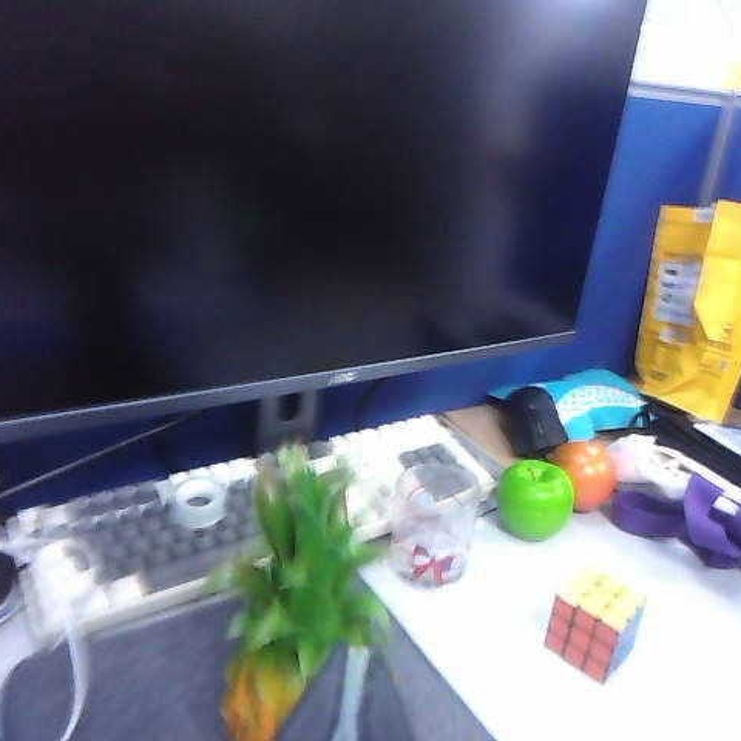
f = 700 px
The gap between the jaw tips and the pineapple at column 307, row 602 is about 29 cm.
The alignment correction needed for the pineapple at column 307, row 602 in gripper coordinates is 5 cm left and 20 cm down.
